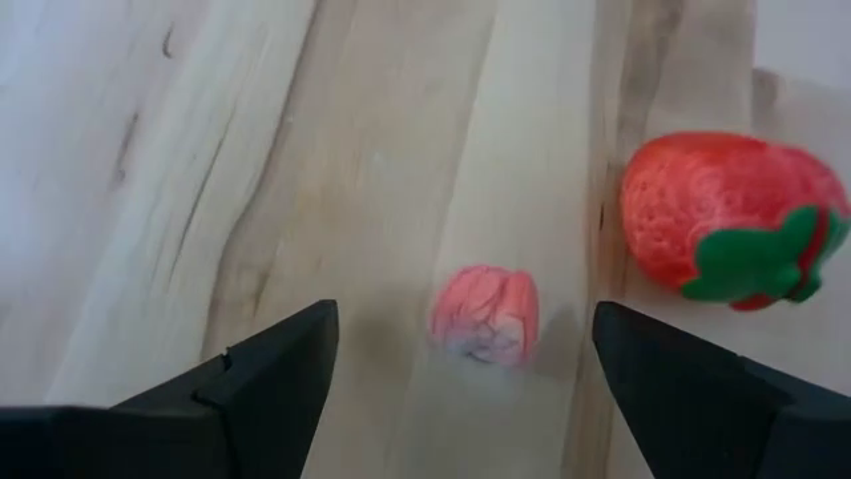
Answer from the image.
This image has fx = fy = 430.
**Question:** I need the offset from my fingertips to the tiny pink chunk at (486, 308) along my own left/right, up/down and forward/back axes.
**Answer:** right: 0.3cm / up: 0.8cm / back: 0.8cm

